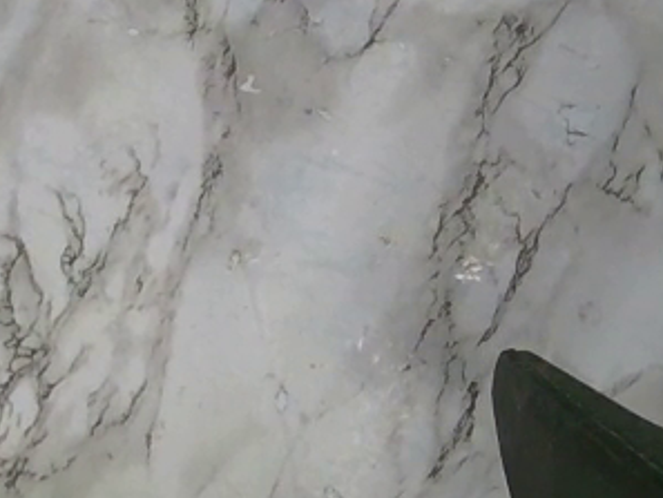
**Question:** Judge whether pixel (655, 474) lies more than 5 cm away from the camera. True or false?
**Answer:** true

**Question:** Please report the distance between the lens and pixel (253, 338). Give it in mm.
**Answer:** It's roughly 262 mm from the lens.

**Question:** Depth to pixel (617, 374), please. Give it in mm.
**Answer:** 224 mm, roughly.

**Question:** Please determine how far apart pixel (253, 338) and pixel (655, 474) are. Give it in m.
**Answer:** roughly 0.179 m

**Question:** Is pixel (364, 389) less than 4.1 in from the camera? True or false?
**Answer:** false

